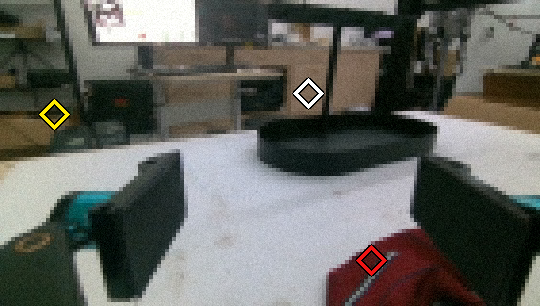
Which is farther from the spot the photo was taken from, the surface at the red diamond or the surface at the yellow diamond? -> The surface at the yellow diamond
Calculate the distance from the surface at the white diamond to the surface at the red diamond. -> 315 cm
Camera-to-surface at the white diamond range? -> 319 cm
